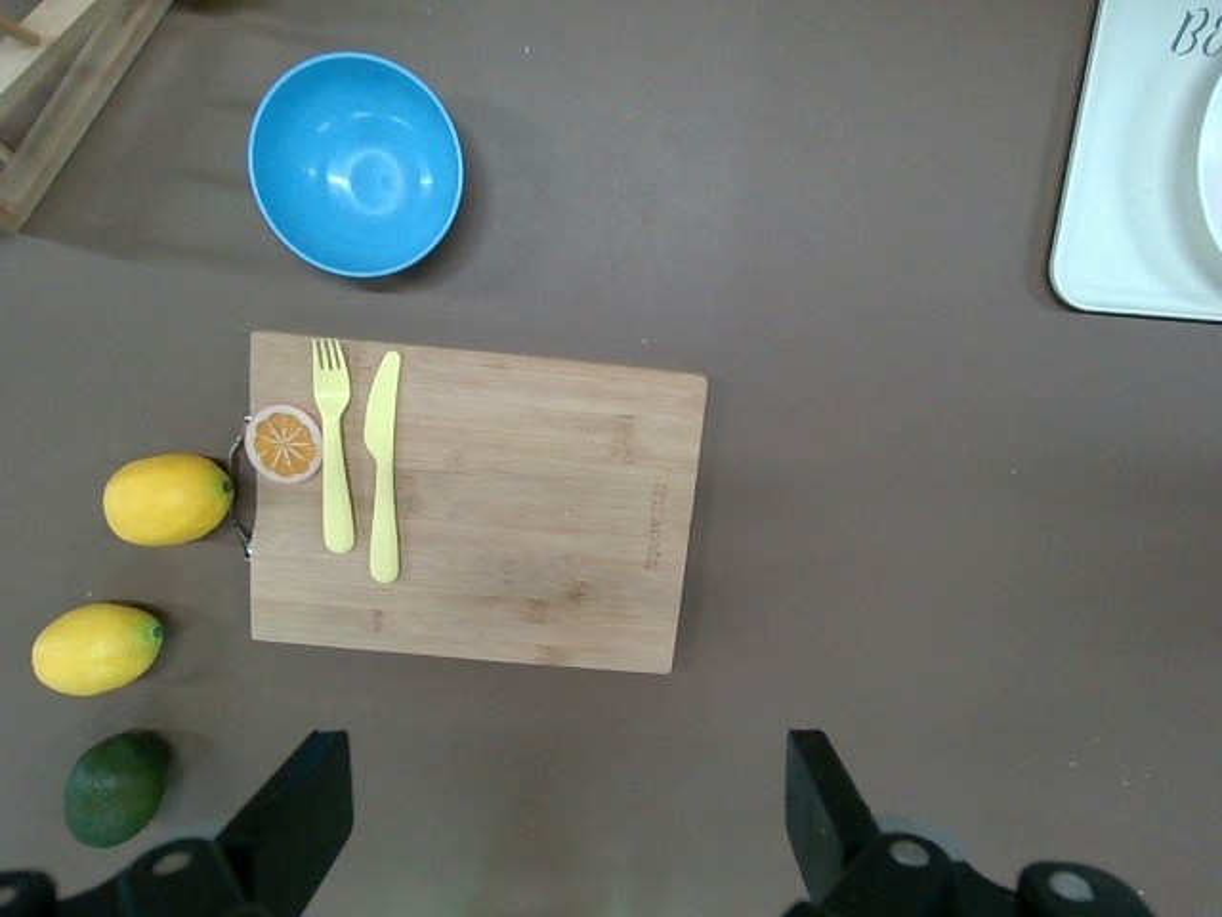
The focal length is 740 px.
If x were measured leftward from the right edge, which of the orange seen at (281, 434) and the image centre would have the higher x, the centre or the object?
Answer:
The object
If an opening were sized for the cutting board seen at (545, 472) but the orange seen at (281, 434) needed to pass through, would it be too narrow or too wide?
Answer:
Too wide
Which would take less wrapping paper to cover completely, the cutting board seen at (545, 472) or the orange seen at (281, 434)?
Answer:
The orange
